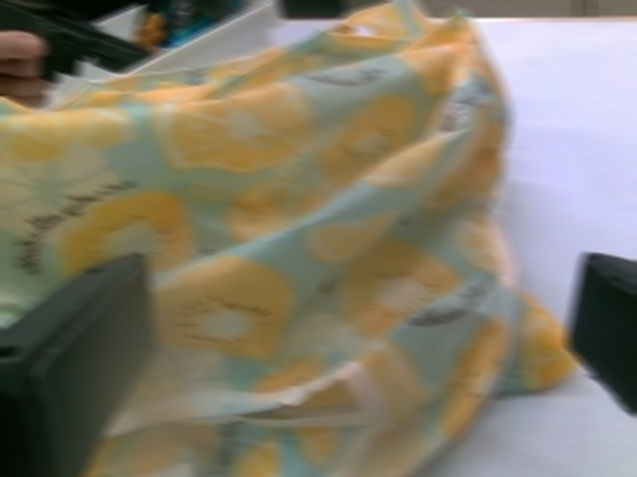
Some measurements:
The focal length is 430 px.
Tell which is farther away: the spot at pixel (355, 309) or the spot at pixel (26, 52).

spot at pixel (26, 52)

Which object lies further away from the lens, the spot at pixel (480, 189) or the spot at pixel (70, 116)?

spot at pixel (480, 189)

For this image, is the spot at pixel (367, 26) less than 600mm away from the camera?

Yes

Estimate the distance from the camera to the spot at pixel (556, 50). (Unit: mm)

363

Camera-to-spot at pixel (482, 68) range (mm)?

168

